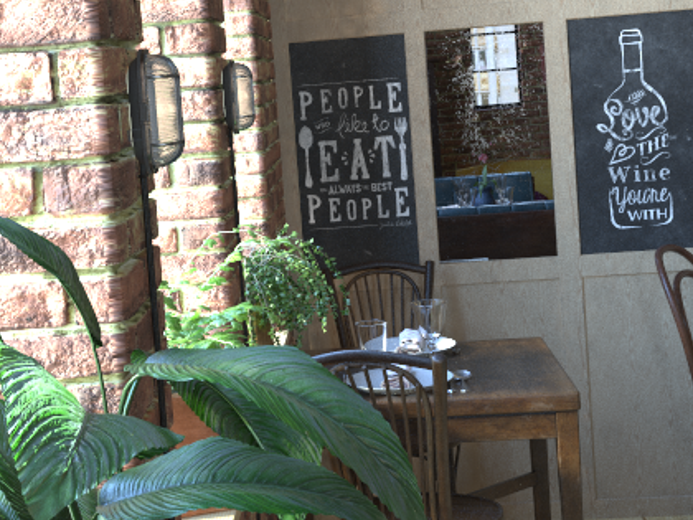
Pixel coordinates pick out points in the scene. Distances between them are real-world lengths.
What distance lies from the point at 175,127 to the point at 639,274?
3.34 meters

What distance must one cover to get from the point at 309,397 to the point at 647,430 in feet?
12.6

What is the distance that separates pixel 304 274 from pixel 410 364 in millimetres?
464

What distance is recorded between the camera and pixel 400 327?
16.1 ft

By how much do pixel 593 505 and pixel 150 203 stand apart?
3.38 meters

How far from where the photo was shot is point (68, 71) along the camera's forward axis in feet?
5.29

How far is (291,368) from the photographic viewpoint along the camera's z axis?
4.24 ft

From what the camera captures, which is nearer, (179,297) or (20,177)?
(20,177)

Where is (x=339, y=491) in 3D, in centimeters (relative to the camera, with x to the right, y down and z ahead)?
(-1, 21, 132)

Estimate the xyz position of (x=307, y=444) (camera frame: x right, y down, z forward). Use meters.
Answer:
(-0.04, 0.20, 1.62)

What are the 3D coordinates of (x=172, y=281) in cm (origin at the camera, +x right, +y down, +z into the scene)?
(-34, 4, 287)

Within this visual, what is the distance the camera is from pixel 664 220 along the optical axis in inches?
192

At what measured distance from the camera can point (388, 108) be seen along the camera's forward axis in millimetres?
4827

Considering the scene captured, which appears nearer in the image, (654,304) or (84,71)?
(84,71)

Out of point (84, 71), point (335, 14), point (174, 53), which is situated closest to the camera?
point (84, 71)

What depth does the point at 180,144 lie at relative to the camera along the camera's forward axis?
5.78 ft

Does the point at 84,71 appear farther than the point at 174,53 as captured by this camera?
No

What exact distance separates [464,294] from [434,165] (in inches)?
17.2

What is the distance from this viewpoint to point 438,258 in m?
4.88

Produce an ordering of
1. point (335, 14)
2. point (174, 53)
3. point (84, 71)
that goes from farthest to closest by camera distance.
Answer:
point (335, 14), point (174, 53), point (84, 71)

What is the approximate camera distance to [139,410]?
170cm

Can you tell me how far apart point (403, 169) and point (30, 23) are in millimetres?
3294

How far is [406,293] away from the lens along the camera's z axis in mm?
4905
